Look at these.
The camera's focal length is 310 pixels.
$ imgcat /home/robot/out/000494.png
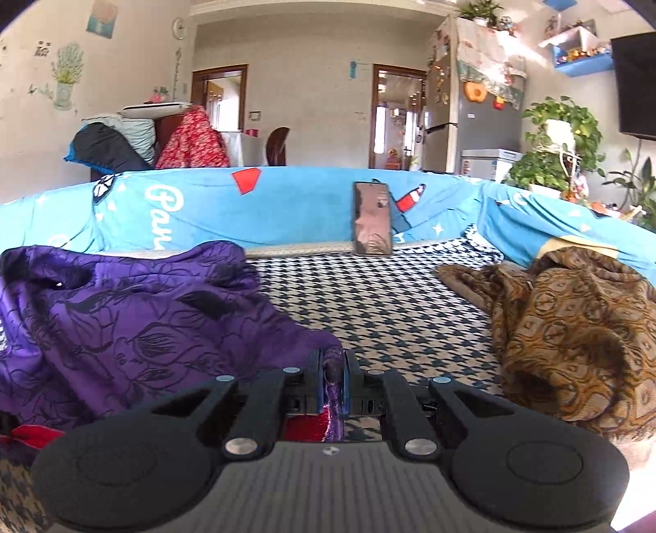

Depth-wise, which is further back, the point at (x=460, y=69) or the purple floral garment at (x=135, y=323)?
The point at (x=460, y=69) is farther.

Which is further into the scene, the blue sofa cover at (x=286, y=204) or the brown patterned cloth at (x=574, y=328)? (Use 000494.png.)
the blue sofa cover

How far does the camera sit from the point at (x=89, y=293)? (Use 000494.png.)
Looks like 24.3 cm.

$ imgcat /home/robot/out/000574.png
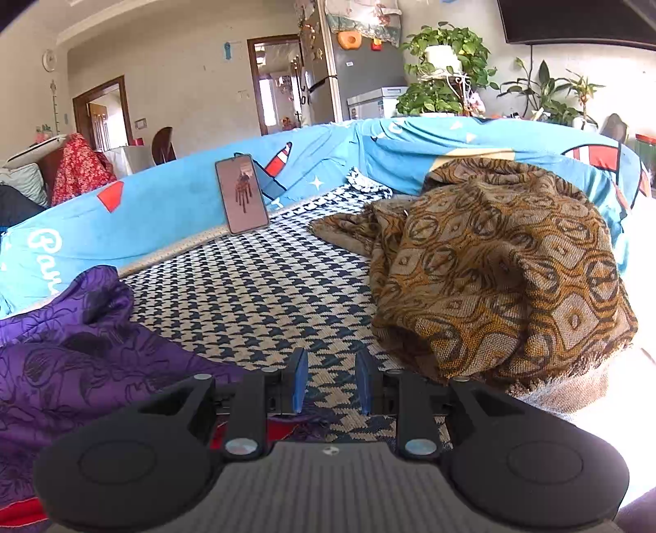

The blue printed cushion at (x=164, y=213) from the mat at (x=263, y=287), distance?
Just about 31.3 cm.

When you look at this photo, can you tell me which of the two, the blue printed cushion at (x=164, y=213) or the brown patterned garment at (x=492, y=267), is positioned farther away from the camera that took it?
Looks like the blue printed cushion.

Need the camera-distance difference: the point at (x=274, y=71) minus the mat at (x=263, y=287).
About 311.4 cm.

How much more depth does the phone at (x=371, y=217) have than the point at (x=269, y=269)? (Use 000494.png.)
The phone at (x=371, y=217) sits 10.1 cm further back.

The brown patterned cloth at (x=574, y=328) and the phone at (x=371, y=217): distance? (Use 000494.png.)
About 43.6 cm.

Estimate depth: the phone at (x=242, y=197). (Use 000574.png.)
53.7 cm, roughly.

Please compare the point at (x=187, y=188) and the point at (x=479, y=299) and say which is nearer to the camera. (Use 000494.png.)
I'd say the point at (x=479, y=299).

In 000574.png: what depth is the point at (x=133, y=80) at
Depth: 268.0 cm.

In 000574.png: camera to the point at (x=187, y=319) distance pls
It's about 31.6 cm away.

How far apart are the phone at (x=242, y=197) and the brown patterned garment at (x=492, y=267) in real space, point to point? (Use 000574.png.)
I'd say 47.0 cm.

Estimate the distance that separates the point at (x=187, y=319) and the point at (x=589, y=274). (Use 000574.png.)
Around 36.8 cm, point to point.

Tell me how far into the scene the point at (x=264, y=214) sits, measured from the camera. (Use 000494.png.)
Around 57.8 cm.

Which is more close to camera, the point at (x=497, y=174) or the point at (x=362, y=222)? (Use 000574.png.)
It's the point at (x=497, y=174).

